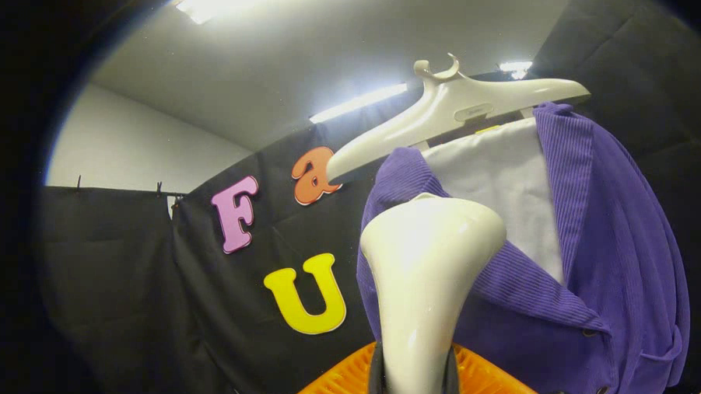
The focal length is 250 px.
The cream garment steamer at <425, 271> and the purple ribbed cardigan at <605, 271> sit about 19.6 centimetres from each other.
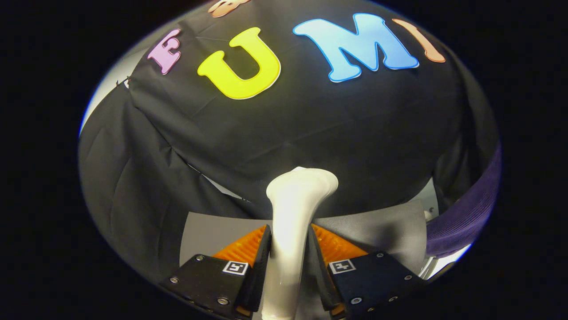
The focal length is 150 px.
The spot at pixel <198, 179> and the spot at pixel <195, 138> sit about 30.0 centimetres from each other.
